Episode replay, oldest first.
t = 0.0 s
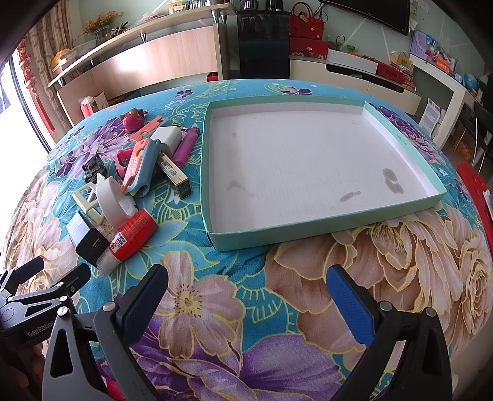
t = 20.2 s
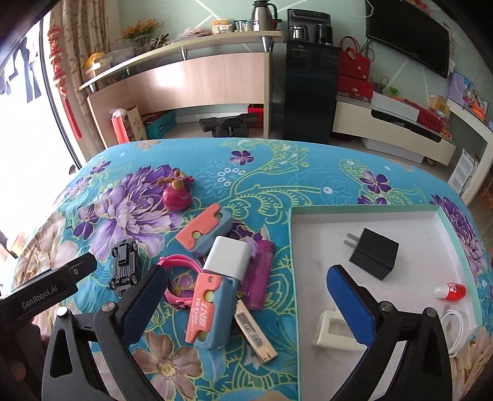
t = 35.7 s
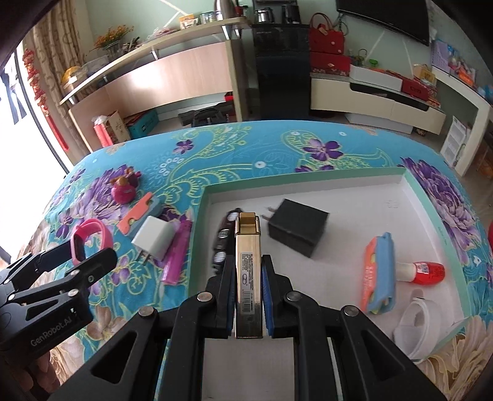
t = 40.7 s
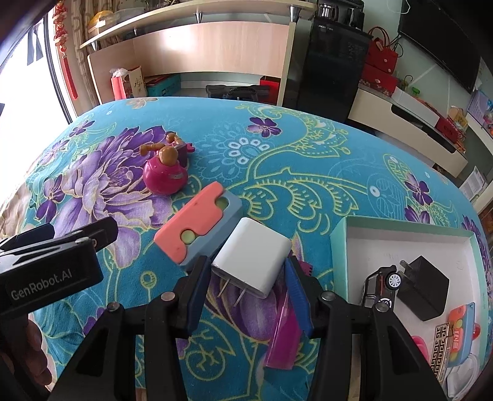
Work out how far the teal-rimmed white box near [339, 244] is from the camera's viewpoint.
About 127 millimeters
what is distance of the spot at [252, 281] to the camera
About 108 millimeters
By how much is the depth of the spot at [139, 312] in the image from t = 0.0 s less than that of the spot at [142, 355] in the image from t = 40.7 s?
21 millimeters
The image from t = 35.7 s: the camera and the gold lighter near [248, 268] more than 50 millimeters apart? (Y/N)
Y
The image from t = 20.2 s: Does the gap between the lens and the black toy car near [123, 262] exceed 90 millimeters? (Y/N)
Y
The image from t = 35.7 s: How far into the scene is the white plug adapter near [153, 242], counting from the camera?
About 192 millimeters
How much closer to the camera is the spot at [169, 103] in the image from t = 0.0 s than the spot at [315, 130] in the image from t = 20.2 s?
788 millimeters
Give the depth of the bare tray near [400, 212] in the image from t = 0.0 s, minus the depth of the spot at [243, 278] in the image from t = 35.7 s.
44 millimeters
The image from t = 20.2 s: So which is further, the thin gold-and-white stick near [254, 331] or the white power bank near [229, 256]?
The white power bank
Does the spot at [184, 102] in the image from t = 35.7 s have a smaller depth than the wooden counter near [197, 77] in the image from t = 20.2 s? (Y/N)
N
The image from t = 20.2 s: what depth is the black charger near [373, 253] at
About 166 millimeters
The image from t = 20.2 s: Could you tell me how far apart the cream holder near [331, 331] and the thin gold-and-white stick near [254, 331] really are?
About 76 millimeters
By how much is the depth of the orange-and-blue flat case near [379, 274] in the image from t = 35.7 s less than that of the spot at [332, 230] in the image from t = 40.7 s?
39 millimeters
